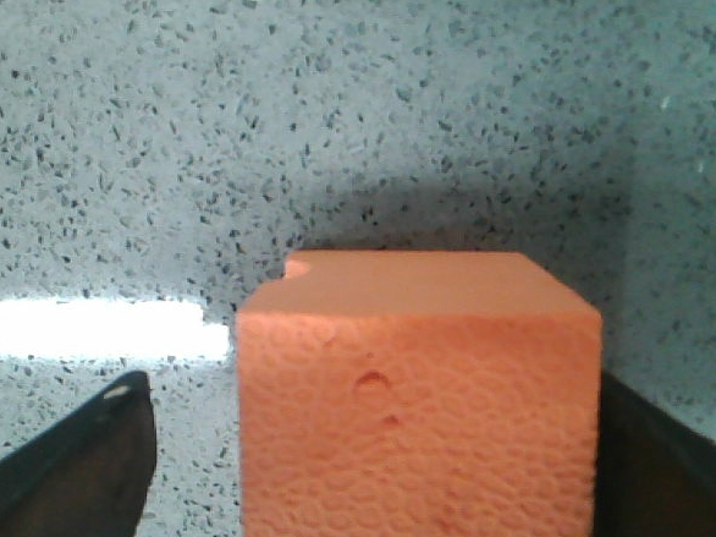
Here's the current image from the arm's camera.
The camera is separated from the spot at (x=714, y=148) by 15.2 centimeters.
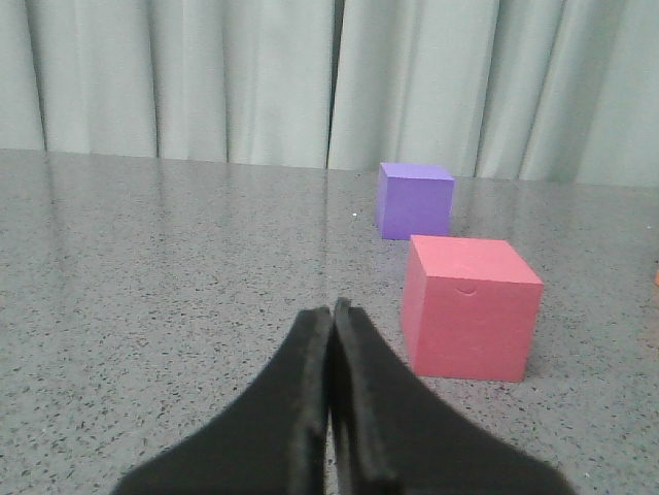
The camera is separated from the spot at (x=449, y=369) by 27.3 centimeters.
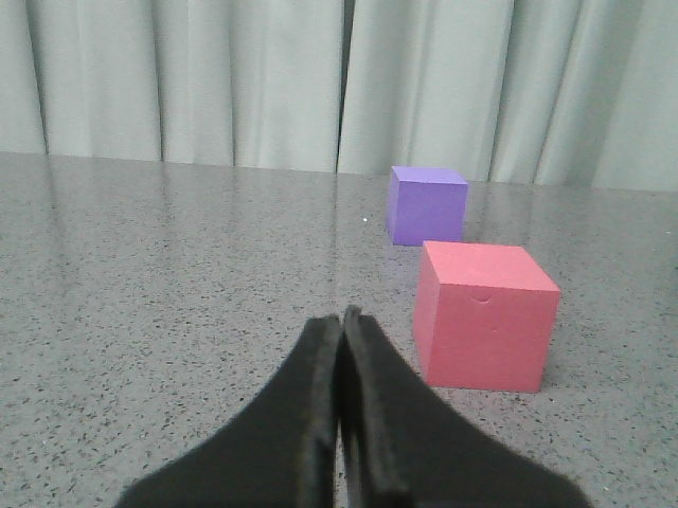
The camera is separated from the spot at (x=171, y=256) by 41.5 centimeters.
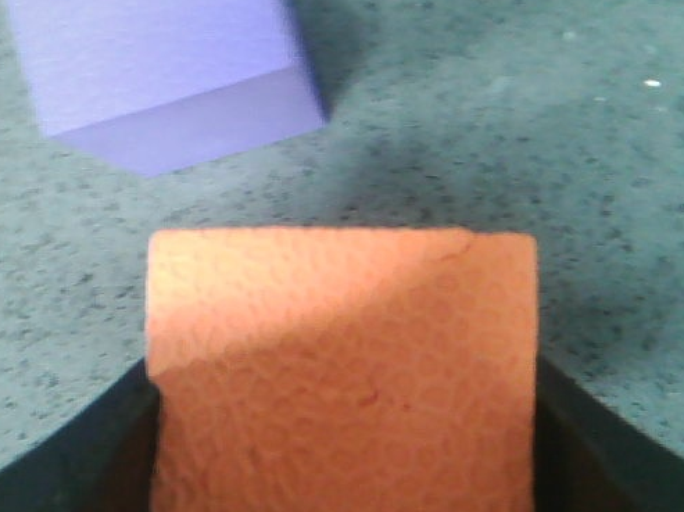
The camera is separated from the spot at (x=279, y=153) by 21.0 centimeters.
